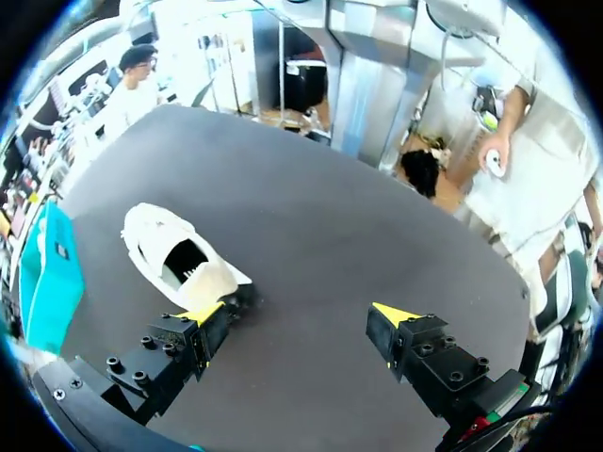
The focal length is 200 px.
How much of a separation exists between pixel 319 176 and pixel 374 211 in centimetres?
13.0

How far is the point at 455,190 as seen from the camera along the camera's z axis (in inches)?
57.30

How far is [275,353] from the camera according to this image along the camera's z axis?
235mm

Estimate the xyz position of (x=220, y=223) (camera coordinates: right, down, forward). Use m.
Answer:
(-0.142, -0.013, 0.336)

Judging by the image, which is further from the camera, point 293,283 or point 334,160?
point 334,160

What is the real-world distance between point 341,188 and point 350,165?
0.258 feet

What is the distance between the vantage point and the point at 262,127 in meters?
0.49

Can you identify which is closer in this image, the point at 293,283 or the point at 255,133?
the point at 293,283

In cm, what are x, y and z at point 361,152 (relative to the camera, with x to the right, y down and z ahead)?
(24.3, -31.0, 71.6)

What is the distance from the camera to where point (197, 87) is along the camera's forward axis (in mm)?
2731

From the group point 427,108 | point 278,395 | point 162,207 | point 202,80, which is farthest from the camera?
point 202,80

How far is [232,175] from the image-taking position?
0.40 m

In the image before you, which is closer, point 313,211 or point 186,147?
point 313,211

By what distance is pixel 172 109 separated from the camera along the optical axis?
1.995 feet

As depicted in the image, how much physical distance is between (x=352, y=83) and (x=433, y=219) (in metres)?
0.49

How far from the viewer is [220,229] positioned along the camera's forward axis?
0.33 m

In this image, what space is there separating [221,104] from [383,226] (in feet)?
6.86

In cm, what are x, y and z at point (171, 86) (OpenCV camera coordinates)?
(-291.8, -329.0, 290.1)

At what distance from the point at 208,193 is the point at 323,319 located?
0.32 metres

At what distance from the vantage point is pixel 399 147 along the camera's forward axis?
2.375 feet

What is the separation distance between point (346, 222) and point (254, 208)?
0.541 feet

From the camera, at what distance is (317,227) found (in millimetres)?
337

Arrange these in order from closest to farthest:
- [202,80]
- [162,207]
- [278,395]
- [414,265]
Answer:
1. [278,395]
2. [414,265]
3. [162,207]
4. [202,80]
